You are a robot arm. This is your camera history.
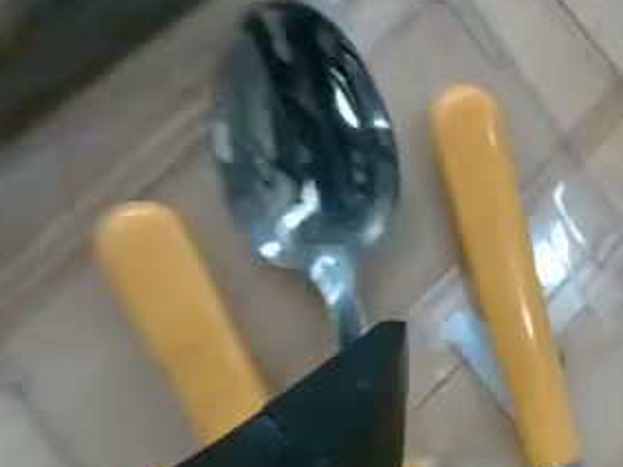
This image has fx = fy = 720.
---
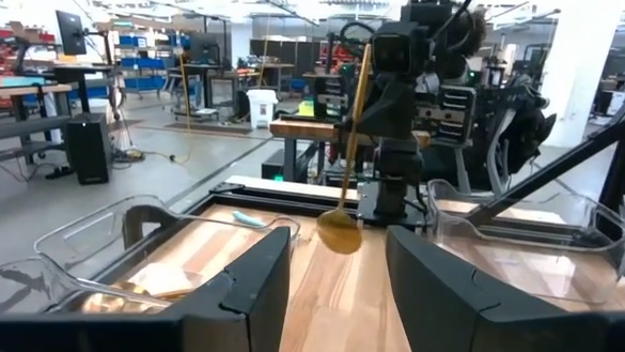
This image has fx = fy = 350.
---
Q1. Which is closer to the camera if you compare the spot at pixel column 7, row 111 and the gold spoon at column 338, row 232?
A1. gold spoon at column 338, row 232

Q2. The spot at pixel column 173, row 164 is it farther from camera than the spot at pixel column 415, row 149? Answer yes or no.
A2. Yes.

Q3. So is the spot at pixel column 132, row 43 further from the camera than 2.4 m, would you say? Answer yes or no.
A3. Yes.

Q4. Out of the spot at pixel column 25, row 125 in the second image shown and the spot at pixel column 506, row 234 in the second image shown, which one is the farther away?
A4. spot at pixel column 25, row 125 in the second image shown

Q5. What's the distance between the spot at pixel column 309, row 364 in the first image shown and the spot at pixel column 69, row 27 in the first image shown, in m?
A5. 0.090

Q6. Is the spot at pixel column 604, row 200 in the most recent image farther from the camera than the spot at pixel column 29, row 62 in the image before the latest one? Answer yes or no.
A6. Yes.

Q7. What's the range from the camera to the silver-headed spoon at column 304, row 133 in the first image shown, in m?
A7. 0.162

